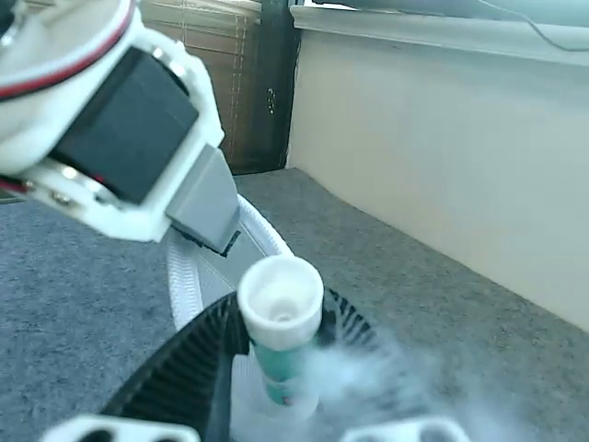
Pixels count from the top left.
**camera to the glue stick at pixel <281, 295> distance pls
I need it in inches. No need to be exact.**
~4 inches.

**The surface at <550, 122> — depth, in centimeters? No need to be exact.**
~45 centimeters.

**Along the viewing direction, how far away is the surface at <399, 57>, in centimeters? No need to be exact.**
~59 centimeters.

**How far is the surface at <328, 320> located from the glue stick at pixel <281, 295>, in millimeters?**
~15 millimeters.

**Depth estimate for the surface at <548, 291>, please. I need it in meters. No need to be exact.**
~0.47 meters.

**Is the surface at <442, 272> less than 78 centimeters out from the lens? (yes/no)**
Yes.

